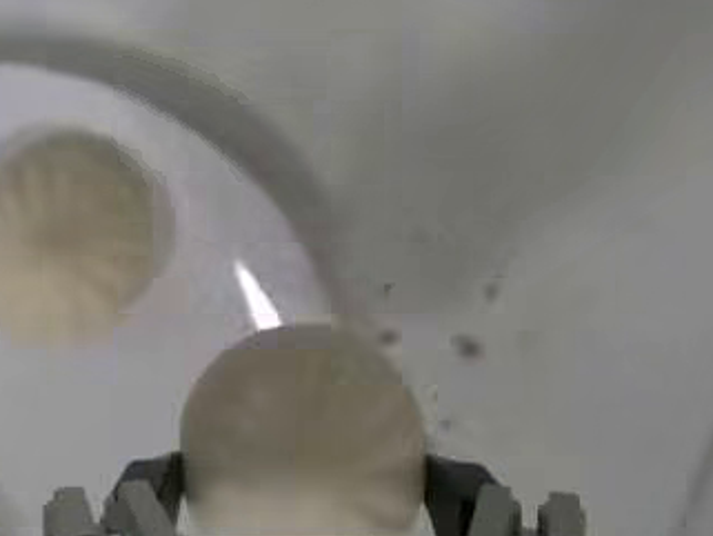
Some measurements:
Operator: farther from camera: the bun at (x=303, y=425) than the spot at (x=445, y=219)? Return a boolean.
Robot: false
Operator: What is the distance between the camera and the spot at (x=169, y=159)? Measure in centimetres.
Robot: 31.1 cm
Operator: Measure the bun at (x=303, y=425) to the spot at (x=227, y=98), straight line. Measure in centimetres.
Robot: 18.0 cm
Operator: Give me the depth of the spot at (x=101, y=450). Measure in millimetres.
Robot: 332 mm
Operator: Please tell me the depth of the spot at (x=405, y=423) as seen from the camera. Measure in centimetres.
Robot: 22.8 cm
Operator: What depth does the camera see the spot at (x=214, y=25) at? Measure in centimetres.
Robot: 33.5 cm
